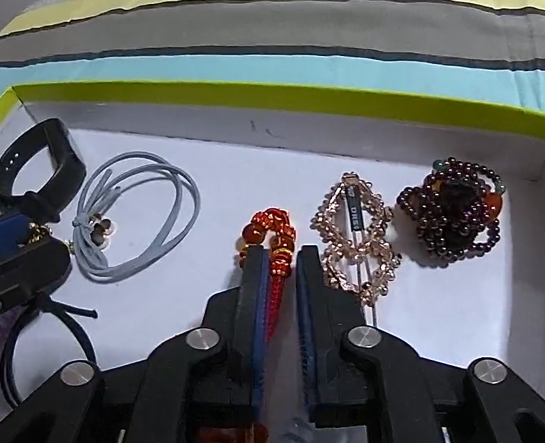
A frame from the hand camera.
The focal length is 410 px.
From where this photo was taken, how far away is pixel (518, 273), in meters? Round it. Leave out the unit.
0.12
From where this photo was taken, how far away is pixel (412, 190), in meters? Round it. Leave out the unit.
0.13
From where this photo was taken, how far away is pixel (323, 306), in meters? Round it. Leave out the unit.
0.10
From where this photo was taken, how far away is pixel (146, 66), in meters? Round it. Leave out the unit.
0.22
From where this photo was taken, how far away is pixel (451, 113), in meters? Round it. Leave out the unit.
0.12
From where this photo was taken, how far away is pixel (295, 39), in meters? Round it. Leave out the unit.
0.20
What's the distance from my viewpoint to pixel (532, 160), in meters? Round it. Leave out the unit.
0.12
